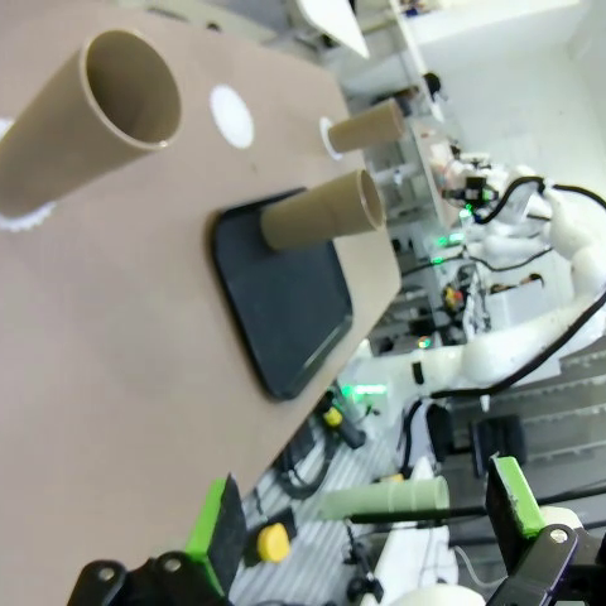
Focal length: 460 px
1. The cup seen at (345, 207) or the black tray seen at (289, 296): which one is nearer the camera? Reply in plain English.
Comparing how far the cup seen at (345, 207) and the black tray seen at (289, 296) are from the camera, the nearer is the cup.
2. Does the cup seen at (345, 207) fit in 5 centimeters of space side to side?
no
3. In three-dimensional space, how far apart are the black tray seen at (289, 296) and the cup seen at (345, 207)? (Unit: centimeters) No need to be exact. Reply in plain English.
The direct distance between the black tray seen at (289, 296) and the cup seen at (345, 207) works out to 16 centimeters.
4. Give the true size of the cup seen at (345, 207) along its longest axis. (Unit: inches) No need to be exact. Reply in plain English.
Lengthwise, the cup seen at (345, 207) comes in at around 7 inches.
